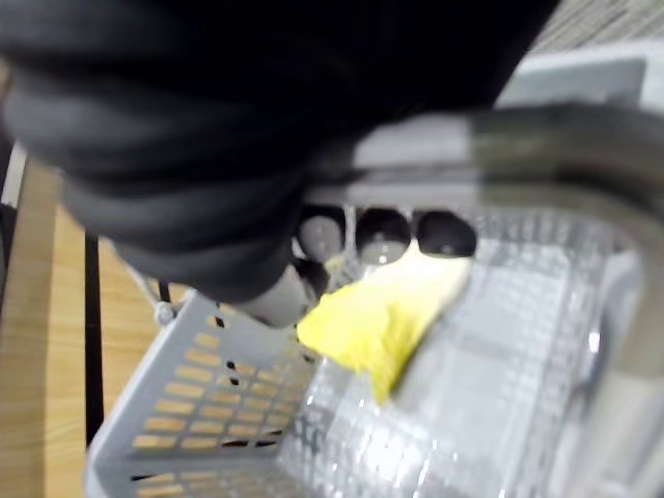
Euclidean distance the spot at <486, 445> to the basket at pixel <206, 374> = 24.3 cm
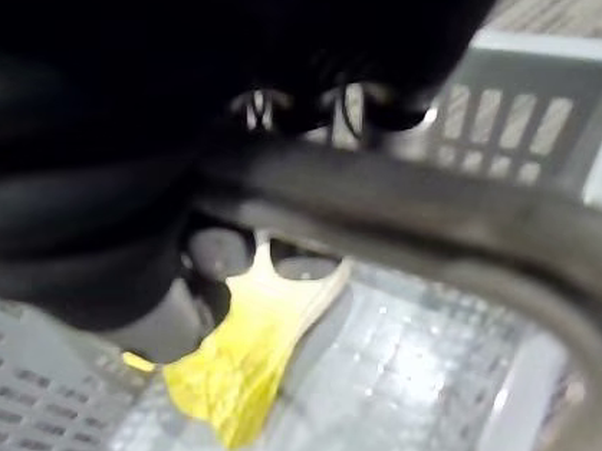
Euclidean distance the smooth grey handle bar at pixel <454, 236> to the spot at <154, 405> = 34.4 cm
